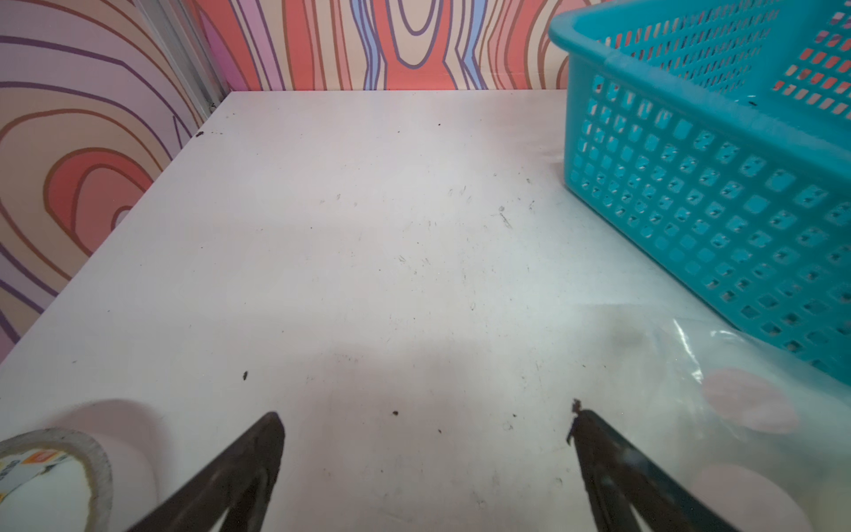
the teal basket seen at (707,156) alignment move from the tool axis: right: 134 mm, up: 66 mm
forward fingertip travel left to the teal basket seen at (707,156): 85 mm
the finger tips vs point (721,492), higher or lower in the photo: higher
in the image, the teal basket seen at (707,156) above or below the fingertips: above
